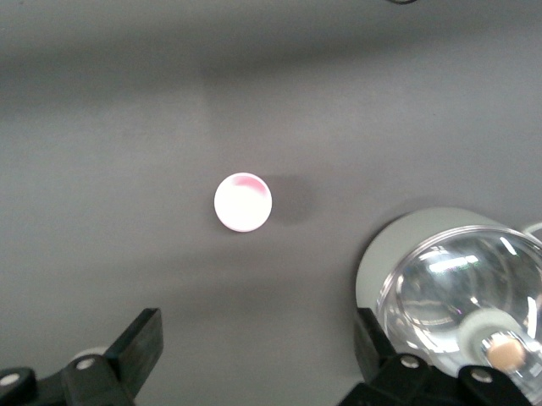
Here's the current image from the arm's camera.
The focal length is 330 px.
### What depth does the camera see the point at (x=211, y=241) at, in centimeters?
about 52.9 centimeters

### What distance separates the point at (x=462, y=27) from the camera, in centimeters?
about 46.5 centimeters

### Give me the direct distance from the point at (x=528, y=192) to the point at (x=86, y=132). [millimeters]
about 690 millimeters

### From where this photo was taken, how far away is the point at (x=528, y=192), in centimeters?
about 49.6 centimeters

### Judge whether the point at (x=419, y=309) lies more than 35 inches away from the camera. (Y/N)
N

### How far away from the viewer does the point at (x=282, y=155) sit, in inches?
about 19.8 inches

